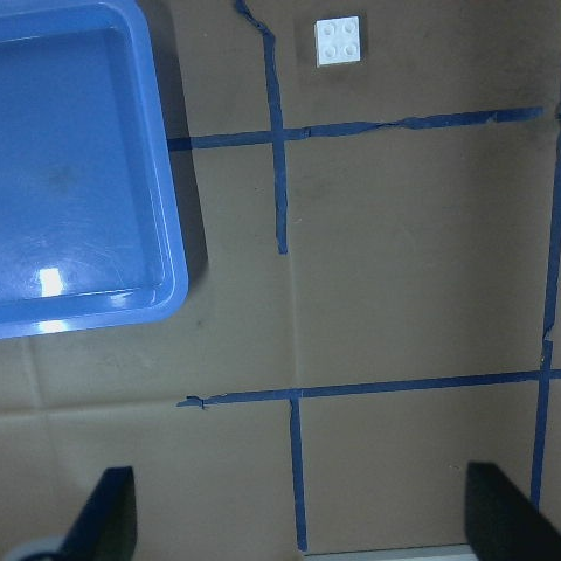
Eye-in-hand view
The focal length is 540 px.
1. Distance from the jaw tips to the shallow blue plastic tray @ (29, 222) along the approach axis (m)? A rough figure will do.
0.32
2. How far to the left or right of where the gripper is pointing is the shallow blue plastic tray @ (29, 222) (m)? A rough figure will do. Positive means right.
-0.21
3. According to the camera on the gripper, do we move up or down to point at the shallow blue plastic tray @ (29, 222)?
up
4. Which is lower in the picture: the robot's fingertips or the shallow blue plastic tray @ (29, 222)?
the robot's fingertips
